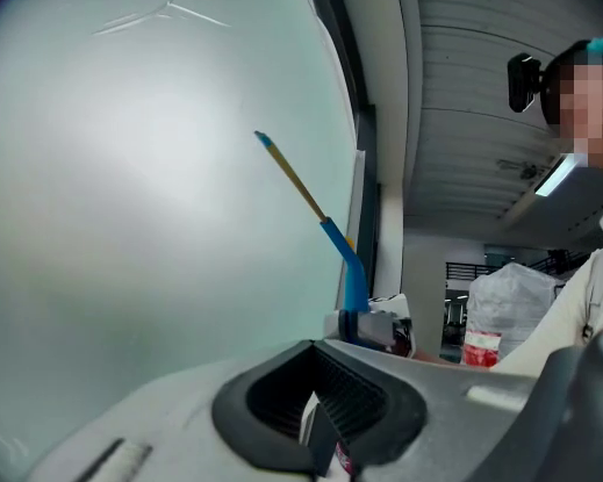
1. I'm trying to tell which is farther from the camera, the point at (x=436, y=296) or the point at (x=388, y=247).
point at (x=388, y=247)
2. I'm trying to tell which is farther from the camera, the point at (x=238, y=207) or the point at (x=274, y=274).
point at (x=274, y=274)
3. I'm trying to tell which is farther from the camera, the point at (x=341, y=279) or the point at (x=311, y=310).
point at (x=341, y=279)
4. depth of the point at (x=432, y=273)
I need it in cm. Just the number.
132.0
